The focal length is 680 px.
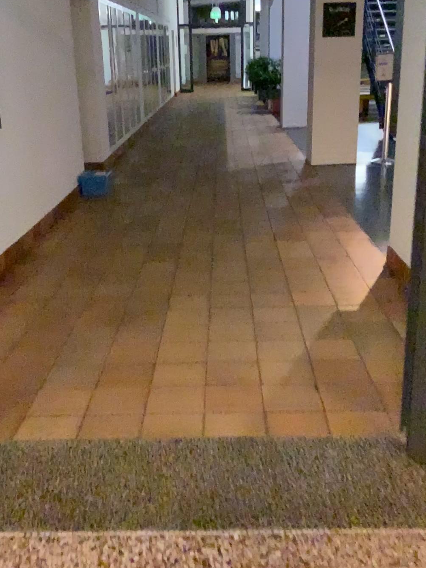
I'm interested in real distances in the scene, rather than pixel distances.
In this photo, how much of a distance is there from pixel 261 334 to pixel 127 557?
169 centimetres

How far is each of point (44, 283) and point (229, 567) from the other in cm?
282

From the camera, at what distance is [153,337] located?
357 centimetres

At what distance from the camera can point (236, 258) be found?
4849 mm

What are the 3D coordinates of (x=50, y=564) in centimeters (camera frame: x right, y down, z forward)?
(-48, 83, 204)

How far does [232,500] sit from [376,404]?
860 millimetres

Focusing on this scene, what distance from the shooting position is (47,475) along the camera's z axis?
2448 millimetres

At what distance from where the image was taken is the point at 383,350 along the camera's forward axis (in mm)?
3365

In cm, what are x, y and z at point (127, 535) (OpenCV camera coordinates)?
(-27, 79, 216)

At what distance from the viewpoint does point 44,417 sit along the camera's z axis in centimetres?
282

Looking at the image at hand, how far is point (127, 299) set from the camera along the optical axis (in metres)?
4.12

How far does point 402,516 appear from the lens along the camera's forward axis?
2.20 metres

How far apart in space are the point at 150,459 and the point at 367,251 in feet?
9.39

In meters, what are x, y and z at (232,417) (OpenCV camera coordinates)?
(0.08, 0.54, 2.78)

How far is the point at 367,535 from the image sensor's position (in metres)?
2.13

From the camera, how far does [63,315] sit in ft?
12.8
